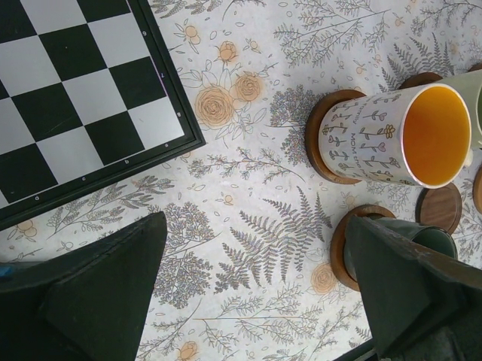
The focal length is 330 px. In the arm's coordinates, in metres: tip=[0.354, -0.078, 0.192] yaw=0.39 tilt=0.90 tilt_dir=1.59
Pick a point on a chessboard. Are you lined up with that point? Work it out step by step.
Chessboard: pixel (66, 110)
Spot straight below the gripper: (183, 194)
Offset right in the image ~ -0.093 m
Offset up in the image ~ 0.070 m
Image right, in the arm's axes = (cos(yaw), sin(yaw)) = (cos(0.39), sin(0.39)) = (0.925, 0.380)
Image up, in the arm's axes = (-sin(yaw), cos(yaw)) = (-0.380, 0.925)
Move = offset right * image right + offset up * image up = -0.093 * (0.925, 0.380) + 0.070 * (-0.380, 0.925) = (-0.113, 0.029) m
Goal = tip + move = (0.354, -0.078) + (-0.113, 0.029) = (0.241, -0.049) m
Length of the move = sqrt((-0.113)**2 + 0.029**2) = 0.117 m
Lined up (within 0.02 m)? 0.117 >= 0.02, so no
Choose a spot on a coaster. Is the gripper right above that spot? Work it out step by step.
Coaster: pixel (439, 206)
Spot straight below the gripper: (183, 194)
Offset right in the image ~ 0.358 m
Offset up in the image ~ -0.029 m
Image right, in the arm's axes = (cos(yaw), sin(yaw)) = (cos(0.39), sin(0.39)) = (0.925, 0.380)
Image up, in the arm's axes = (-sin(yaw), cos(yaw)) = (-0.380, 0.925)
Move = offset right * image right + offset up * image up = 0.358 * (0.925, 0.380) + (-0.029) * (-0.380, 0.925) = (0.342, 0.109) m
Goal = tip + move = (0.354, -0.078) + (0.342, 0.109) = (0.696, 0.031) m
Length of the move = sqrt(0.342**2 + 0.109**2) = 0.359 m
Lined up (within 0.02 m)? 0.359 >= 0.02, so no
